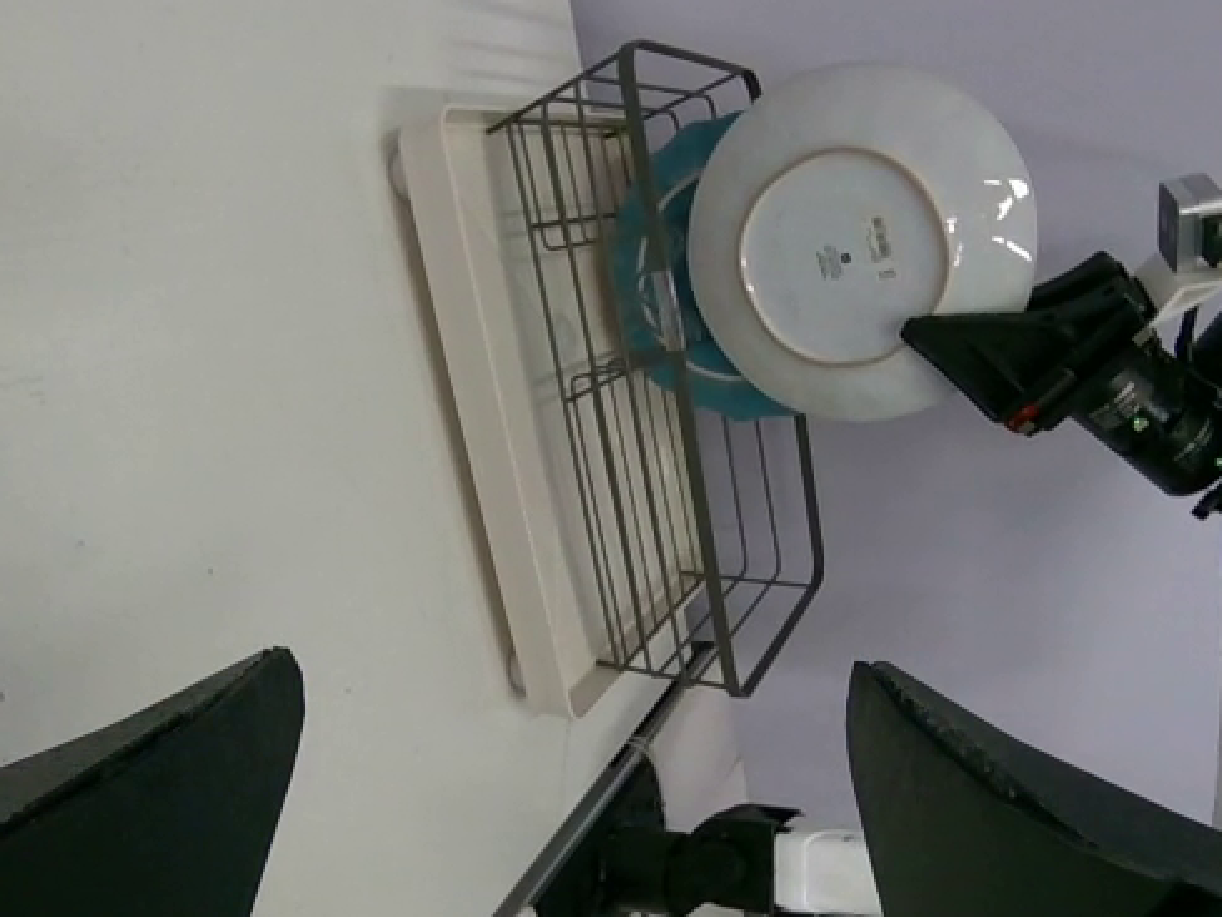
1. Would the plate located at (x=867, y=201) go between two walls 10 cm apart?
no
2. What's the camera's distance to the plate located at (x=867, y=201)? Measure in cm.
approximately 55.9 cm
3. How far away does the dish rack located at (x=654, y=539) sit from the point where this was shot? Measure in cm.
approximately 74.9 cm
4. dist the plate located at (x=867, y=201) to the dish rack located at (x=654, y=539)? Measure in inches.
approximately 11.5 in
